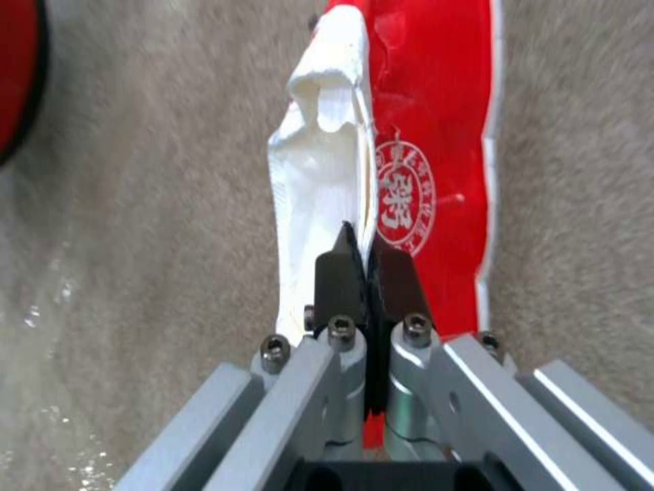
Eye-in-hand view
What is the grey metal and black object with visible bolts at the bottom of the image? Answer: It is a mechanical gripper.
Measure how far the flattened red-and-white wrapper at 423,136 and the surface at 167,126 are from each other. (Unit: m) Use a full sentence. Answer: The flattened red-and-white wrapper at 423,136 and the surface at 167,126 sit about 0.213 m from each other.
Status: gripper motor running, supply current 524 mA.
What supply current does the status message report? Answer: 524 mA
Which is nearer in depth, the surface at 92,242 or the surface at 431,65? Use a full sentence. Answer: Of the surface at 92,242 and the surface at 431,65, the lower depth value goes to the surface at 431,65.
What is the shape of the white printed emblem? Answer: The emblem is circular.
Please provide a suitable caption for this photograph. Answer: A robotic gripper closes on a red and white wrapper lying on a grey-brown surface.
